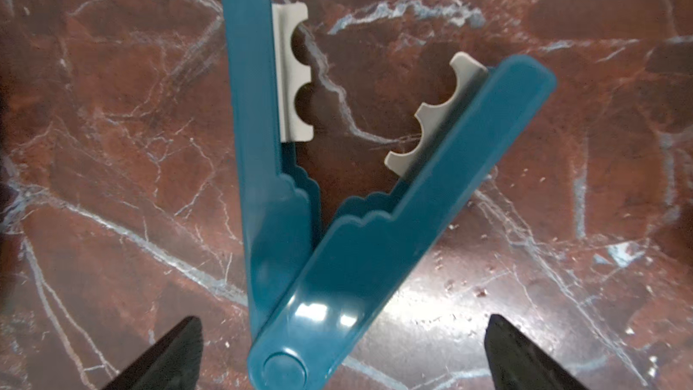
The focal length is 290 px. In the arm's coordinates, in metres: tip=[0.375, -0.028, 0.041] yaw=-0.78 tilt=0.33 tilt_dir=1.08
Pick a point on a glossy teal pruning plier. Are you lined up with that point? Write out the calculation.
Glossy teal pruning plier: at (333, 252)
Going straight down, the gripper lands at: (343, 324)
Error right in the image ≈ -0.003 m
Error up in the image ≈ 0.025 m
Image right, in the arm's axes = (cos(yaw), sin(yaw)) = (cos(-0.78), sin(-0.78)) = (0.711, -0.703)
Image up, in the arm's axes = (-sin(yaw), cos(yaw)) = (0.703, 0.711)
Move = error right * image right + error up * image up = -0.003 * (0.711, -0.703) + 0.025 * (0.703, 0.711) = (0.015, 0.020) m
New position = tip + move = (0.375, -0.028) + (0.015, 0.020) = (0.390, -0.008) m
Distance to move = sqrt(0.015^2 + 0.020^2) = 0.025 m
Lined up (within 0.02 m)? 0.025 >= 0.02, so no
